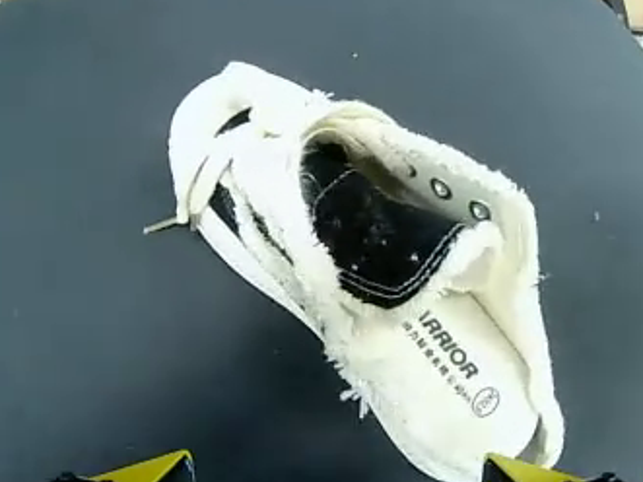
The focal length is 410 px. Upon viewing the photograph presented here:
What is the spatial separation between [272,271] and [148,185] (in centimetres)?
11.6

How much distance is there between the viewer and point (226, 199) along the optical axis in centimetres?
17.9

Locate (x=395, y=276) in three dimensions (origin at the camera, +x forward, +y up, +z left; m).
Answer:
(0.126, -0.011, -0.023)

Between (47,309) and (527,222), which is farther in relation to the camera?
(47,309)

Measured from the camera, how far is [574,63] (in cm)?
33.5

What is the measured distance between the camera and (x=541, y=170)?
0.881 feet

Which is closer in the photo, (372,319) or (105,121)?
(372,319)

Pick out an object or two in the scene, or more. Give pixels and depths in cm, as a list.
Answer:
- shoe [375,288]: 12.9 cm

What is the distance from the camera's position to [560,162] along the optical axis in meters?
0.275

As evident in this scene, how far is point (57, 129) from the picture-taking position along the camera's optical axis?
0.238 meters

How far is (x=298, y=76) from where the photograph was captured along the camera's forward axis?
10.58 inches

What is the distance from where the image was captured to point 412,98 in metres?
0.274

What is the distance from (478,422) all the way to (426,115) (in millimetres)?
200

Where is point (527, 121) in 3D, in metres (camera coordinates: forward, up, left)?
(0.285, 0.100, -0.157)

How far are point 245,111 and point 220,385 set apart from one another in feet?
0.447

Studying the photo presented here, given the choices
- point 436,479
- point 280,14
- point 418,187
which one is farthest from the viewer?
point 280,14

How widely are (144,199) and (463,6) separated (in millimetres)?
329

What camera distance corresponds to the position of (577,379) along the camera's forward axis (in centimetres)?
21.4
